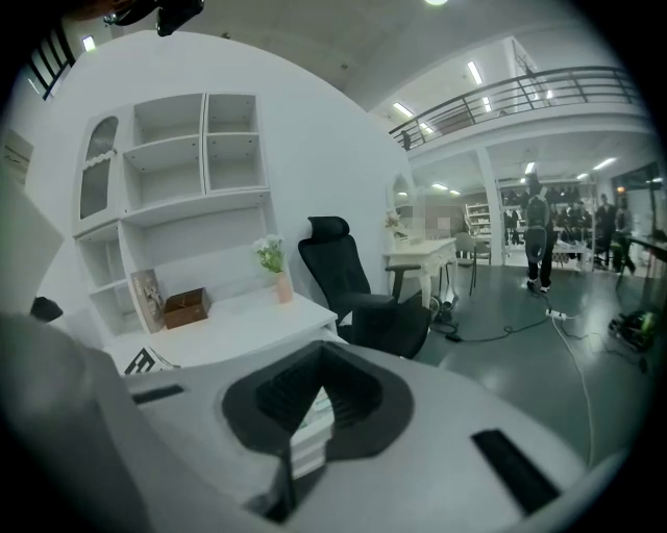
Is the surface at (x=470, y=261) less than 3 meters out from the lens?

yes

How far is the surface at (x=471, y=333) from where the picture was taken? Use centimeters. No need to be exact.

107 centimeters

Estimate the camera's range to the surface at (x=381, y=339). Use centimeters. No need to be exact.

74 centimeters

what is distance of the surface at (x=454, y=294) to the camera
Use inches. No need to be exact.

69 inches

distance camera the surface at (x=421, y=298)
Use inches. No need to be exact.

68 inches

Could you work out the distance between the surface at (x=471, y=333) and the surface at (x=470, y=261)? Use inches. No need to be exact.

40 inches

